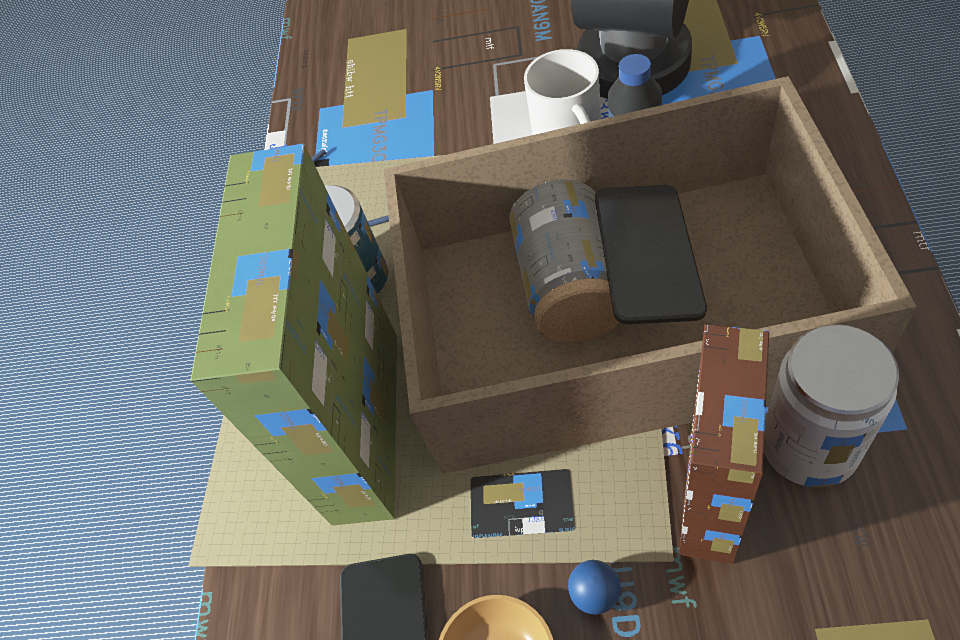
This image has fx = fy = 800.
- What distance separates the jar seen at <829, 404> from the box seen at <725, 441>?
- 10.6 cm or so.
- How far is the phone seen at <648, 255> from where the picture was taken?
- It's about 69.5 cm away.
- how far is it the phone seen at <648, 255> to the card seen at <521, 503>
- approx 23.9 cm
